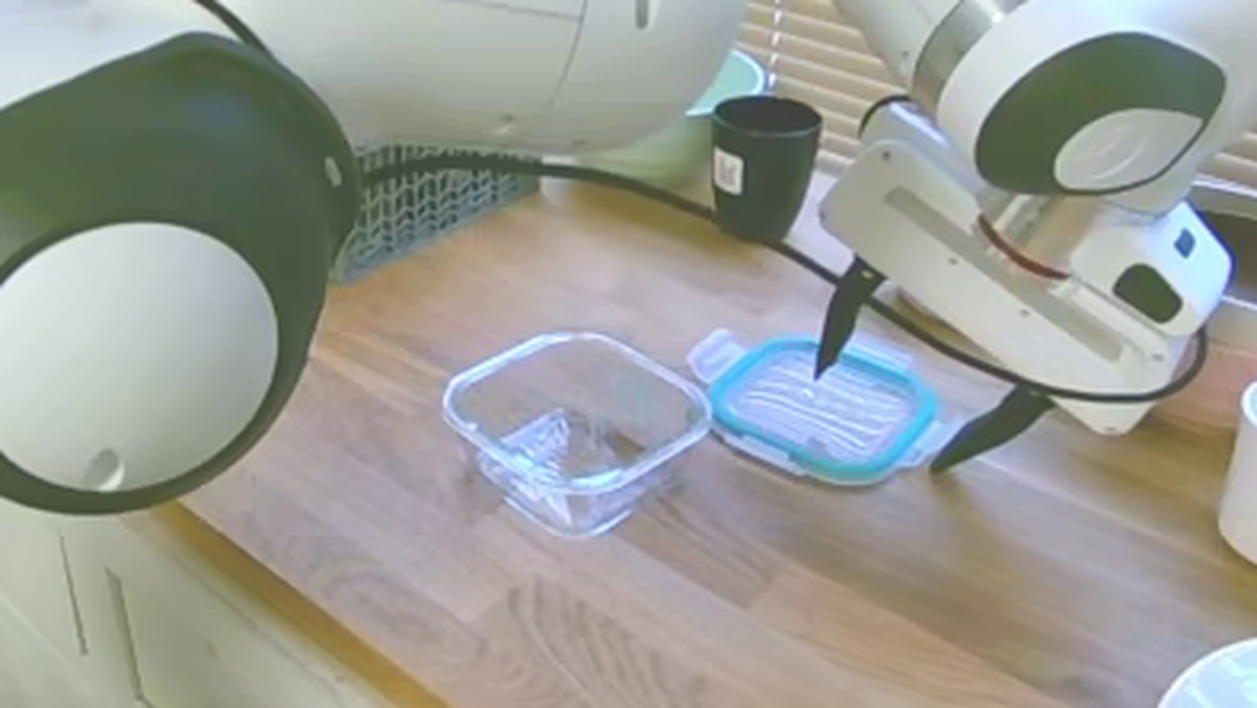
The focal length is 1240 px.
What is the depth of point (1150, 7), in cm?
47.2
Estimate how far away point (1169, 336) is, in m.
0.586
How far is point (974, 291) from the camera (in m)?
0.649
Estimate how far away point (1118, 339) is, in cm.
61.2
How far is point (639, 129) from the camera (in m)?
0.381
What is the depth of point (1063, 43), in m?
0.465
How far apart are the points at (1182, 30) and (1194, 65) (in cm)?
1.4
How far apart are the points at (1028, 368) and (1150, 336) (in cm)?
7.0
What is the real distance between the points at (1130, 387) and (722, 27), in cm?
37.0
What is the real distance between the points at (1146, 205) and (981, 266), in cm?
9.5
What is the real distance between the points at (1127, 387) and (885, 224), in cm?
14.3
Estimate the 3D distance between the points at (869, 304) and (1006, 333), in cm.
8.0
